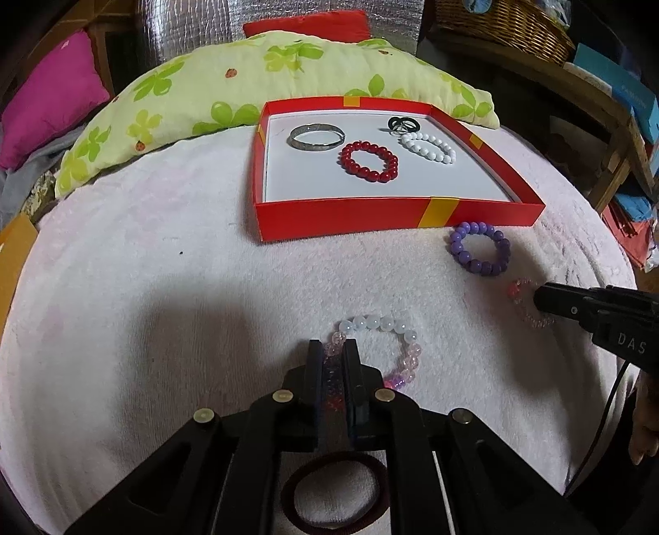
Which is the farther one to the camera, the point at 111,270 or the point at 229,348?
the point at 111,270

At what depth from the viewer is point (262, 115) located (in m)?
0.25

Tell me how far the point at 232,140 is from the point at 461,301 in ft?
1.03

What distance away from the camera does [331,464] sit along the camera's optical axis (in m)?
0.10

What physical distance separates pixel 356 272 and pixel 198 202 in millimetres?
155

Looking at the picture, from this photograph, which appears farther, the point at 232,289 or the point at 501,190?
the point at 501,190

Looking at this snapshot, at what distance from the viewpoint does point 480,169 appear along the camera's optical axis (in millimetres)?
245

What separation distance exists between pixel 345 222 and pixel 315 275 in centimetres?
4.1

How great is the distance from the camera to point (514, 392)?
11.1 centimetres

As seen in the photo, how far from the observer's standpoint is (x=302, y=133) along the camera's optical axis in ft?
0.85

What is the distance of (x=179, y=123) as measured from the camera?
0.867ft

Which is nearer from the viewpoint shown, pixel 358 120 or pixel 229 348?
pixel 229 348

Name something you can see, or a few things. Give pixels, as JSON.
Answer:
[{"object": "white-and-pink bead bracelet", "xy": [387, 324]}, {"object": "wicker basket", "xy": [502, 24]}, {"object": "white bead bracelet", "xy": [428, 147]}, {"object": "magenta cushion", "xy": [49, 110]}, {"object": "red bead bracelet", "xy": [369, 161]}, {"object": "dark hair tie", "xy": [333, 494]}]

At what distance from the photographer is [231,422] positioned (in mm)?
68

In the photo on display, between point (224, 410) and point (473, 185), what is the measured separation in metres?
0.28

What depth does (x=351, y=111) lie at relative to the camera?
31.5cm

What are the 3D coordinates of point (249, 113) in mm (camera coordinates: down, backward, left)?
(-241, -290, 114)

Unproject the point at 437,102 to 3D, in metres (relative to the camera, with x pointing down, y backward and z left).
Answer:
(-0.324, -0.339, -0.194)
